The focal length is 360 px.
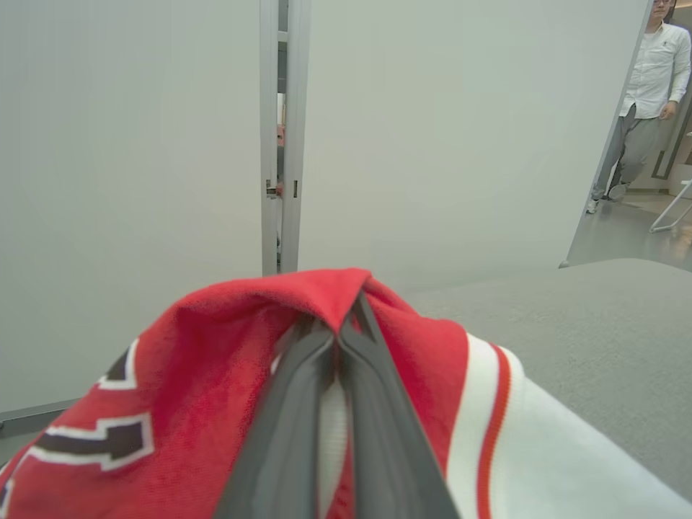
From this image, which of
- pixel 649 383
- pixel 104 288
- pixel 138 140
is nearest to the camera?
pixel 649 383

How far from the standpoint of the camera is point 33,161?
0.503 m

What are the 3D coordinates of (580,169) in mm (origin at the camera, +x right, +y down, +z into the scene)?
(704, -272, 1089)

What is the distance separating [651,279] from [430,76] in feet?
2.013

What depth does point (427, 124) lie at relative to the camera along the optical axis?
793 mm

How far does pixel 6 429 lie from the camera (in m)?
0.621

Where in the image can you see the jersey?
(202, 403)

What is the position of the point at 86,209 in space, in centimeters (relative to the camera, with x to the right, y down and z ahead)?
(-43.6, -8.5, 56.2)

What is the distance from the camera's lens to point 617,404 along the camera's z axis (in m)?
0.376

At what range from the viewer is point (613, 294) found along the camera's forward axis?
2.114ft

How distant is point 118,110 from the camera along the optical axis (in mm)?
532

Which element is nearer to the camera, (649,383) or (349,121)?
(649,383)

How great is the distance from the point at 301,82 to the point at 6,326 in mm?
684

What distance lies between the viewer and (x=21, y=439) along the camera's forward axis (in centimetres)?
60.5

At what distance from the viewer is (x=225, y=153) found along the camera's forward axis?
0.631 meters

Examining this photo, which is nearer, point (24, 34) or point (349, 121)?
point (24, 34)

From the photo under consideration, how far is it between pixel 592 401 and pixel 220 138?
651mm

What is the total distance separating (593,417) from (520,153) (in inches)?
30.31
